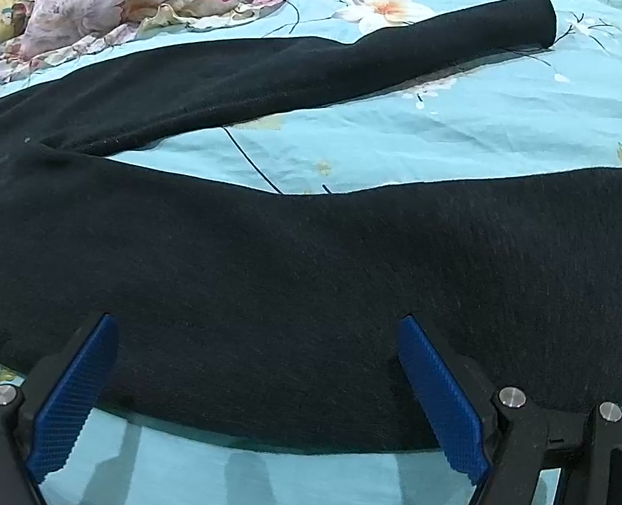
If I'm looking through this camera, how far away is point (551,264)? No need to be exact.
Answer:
14 centimeters
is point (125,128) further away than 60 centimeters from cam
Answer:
no
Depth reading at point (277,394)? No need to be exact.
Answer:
14 centimeters
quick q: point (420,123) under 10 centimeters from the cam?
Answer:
no
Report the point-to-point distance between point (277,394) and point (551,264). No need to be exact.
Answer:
12 centimeters
